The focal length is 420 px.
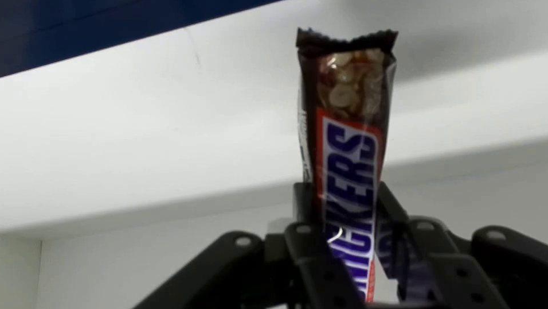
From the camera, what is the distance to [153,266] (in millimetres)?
491

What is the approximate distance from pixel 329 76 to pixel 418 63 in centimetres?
11.9

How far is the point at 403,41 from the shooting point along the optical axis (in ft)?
0.69

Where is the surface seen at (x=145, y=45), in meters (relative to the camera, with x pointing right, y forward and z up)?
(-0.059, 0.191, 0.050)

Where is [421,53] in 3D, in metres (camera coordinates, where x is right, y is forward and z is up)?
(0.077, 0.220, 0.052)

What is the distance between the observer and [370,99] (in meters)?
0.13

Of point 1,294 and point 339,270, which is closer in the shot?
point 339,270

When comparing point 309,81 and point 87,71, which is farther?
point 87,71

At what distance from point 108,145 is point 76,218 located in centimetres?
21.7

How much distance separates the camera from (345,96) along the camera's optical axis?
0.433ft

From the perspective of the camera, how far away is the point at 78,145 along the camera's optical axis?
283mm

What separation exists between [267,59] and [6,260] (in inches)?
18.06

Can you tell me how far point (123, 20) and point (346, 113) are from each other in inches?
4.73

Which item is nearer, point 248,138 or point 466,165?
point 248,138

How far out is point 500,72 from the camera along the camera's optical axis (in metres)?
0.25

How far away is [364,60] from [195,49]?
3.84 inches

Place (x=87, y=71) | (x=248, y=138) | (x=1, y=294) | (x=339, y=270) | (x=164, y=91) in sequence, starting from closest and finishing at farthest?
1. (x=339, y=270)
2. (x=87, y=71)
3. (x=164, y=91)
4. (x=248, y=138)
5. (x=1, y=294)

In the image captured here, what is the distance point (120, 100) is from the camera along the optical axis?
0.23 m

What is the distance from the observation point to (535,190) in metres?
0.42

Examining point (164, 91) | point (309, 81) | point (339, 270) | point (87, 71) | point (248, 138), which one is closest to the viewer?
point (339, 270)

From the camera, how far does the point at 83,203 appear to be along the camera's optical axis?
411mm

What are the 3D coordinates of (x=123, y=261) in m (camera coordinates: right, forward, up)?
(-0.184, 0.504, -0.131)

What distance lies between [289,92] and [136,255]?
1.145ft
